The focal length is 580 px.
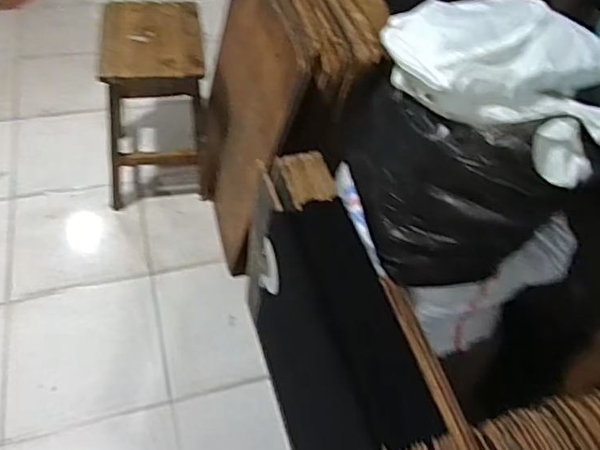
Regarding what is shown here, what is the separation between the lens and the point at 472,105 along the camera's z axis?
3.044 feet

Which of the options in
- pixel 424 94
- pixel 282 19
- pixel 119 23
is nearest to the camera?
pixel 424 94

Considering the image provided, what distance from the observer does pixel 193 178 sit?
2139 millimetres

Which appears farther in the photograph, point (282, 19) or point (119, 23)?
point (119, 23)

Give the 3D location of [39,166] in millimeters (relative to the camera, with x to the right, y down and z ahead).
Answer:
(-937, -219, 2052)

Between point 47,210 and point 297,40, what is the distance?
111.5 centimetres

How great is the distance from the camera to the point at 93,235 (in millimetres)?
1862

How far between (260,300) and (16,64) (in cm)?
168.6

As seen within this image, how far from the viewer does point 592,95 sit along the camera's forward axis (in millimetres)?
1049

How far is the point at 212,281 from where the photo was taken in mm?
1781

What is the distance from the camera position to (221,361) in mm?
1637

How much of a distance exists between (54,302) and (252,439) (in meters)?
0.695

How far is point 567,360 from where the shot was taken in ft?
4.285

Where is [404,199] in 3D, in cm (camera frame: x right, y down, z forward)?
(18.7, -5.1, 103.2)

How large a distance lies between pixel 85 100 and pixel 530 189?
76.98 inches

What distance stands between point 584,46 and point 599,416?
0.626m

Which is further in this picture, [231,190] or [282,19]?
[231,190]

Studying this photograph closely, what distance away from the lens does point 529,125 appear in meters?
0.939

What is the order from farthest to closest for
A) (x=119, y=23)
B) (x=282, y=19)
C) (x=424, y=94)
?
1. (x=119, y=23)
2. (x=282, y=19)
3. (x=424, y=94)

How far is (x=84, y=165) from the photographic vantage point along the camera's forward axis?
82.41 inches

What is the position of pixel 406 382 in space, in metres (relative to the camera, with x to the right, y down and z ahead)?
(0.177, 0.255, 0.989)

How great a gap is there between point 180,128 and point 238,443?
4.141 feet
